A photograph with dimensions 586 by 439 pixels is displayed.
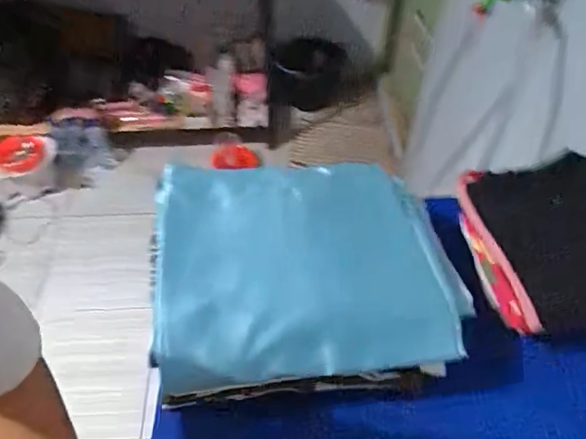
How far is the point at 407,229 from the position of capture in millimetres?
586

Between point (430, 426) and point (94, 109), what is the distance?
72.98 inches

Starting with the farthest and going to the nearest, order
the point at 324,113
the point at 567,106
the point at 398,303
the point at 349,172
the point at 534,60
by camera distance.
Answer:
the point at 324,113 > the point at 567,106 > the point at 534,60 > the point at 349,172 > the point at 398,303

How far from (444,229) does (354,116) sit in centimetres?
156.7

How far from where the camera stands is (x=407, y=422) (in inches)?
23.18

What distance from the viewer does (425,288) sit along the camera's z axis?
1.812ft

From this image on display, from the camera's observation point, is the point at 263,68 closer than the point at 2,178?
No

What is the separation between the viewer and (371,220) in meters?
0.591

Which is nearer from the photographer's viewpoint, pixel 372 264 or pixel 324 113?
pixel 372 264

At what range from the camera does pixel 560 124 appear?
1348mm

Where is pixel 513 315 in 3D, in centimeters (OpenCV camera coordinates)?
(28.6, 12.5, 61.3)

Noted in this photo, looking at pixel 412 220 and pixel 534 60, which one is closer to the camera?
pixel 412 220

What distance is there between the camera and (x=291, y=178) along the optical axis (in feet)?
1.956

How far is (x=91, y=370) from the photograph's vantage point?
1420 millimetres

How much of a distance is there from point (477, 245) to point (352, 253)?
0.211 meters

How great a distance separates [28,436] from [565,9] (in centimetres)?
132.0

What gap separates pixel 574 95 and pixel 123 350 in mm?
1499

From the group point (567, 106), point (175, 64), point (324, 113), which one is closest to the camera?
point (567, 106)

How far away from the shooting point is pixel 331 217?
588mm

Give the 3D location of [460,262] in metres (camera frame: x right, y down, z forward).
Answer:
(0.251, 0.064, 0.710)

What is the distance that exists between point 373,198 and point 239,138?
1.536 metres

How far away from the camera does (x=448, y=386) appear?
0.600 meters

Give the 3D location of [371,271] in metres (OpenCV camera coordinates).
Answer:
(0.095, 0.062, 0.568)
